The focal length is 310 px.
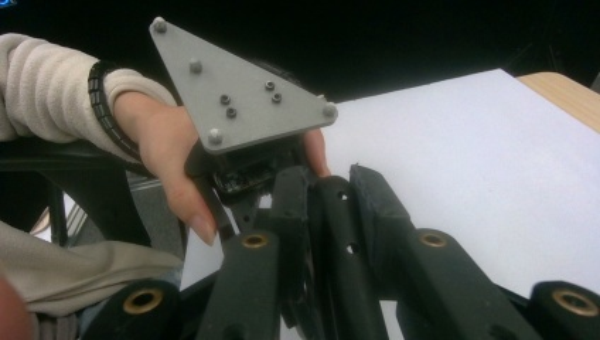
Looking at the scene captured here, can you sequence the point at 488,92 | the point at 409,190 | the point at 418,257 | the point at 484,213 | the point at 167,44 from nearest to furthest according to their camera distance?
the point at 418,257 → the point at 167,44 → the point at 484,213 → the point at 409,190 → the point at 488,92

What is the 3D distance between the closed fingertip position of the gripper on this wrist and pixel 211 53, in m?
0.082

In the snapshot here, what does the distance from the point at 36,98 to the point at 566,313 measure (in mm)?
362

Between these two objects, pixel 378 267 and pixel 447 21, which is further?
pixel 447 21

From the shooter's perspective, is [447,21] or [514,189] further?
[447,21]

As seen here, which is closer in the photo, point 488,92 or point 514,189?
point 514,189

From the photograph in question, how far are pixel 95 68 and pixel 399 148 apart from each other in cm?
33.5

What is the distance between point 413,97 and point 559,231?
0.267 m

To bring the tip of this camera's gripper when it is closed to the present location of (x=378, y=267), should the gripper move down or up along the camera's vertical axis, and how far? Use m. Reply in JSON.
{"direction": "down", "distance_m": 0.018}

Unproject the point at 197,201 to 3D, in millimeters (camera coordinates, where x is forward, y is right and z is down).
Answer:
(166, -56, 17)

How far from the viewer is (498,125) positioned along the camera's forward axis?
40.2 centimetres

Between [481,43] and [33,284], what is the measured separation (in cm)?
146.1

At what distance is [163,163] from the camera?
0.601ft

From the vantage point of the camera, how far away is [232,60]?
141 mm

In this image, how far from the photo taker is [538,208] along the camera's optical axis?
0.994 ft

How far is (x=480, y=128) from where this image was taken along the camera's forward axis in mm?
403

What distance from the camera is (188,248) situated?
333 mm

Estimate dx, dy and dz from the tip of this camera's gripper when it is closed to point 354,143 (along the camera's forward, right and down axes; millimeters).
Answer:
(305, 65, -43)

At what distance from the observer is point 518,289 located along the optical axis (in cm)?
25.1

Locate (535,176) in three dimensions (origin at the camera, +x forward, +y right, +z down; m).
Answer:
(0.333, 0.257, 0.006)

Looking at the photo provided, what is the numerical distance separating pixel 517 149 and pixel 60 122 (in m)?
0.485

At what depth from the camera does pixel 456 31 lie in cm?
111.2

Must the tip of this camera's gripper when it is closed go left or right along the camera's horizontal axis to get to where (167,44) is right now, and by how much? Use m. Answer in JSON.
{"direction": "left", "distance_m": 0.068}

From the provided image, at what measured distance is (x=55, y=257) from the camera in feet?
1.143

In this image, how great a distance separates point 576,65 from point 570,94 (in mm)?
964

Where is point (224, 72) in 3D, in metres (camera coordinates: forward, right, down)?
(0.138, -0.034, -0.044)

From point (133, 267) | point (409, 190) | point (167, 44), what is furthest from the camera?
point (133, 267)
